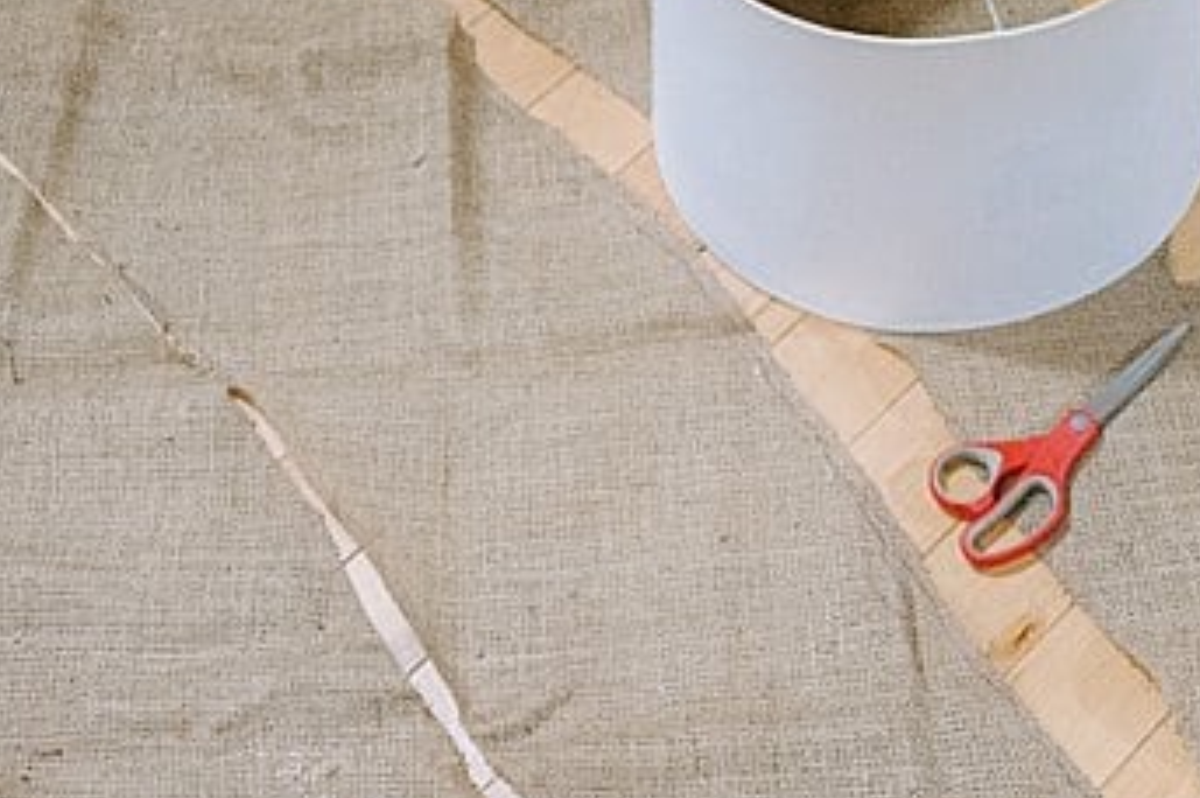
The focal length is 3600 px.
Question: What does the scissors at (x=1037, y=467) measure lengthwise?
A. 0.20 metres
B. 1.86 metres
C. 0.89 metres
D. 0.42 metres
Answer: A. 0.20 metres

